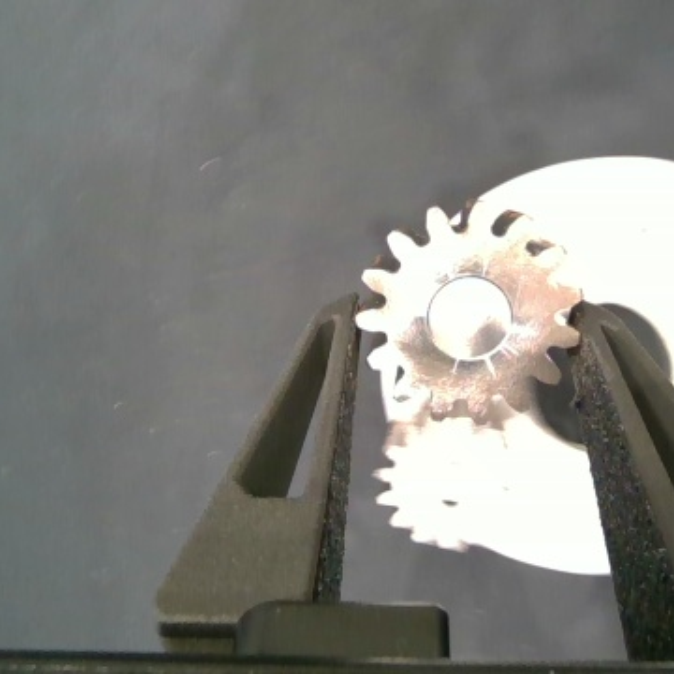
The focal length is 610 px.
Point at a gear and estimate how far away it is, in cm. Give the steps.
Pixel: (472, 317)
Edges: (437, 209), (496, 396)
Span in pixels = sqrt((496 - 437)^2 + (396 - 209)^2) = 196 px
Actual span: about 3.7 cm
Depth = focal length * actual span / span in pixels = 610 * 3.7 / 196 = 11.5 cm
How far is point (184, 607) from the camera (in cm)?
6.5
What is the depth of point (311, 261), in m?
0.200
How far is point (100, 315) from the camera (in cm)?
20.7
